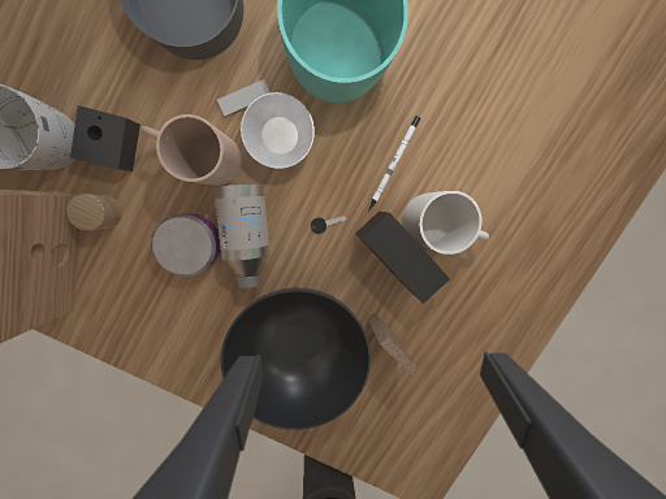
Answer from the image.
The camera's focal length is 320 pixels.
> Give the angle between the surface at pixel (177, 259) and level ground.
around 0°
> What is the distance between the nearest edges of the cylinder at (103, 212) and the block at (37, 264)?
around 0.8cm
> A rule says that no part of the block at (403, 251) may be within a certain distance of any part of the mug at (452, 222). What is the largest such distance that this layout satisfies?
around 0.6cm
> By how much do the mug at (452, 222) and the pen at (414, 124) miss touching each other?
around 4.3cm
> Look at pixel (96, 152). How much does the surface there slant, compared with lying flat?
around 0°
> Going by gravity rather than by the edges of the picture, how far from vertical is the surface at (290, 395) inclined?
around 33°
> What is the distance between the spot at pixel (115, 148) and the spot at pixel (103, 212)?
around 8.2cm
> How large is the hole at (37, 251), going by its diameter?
around 1.9cm
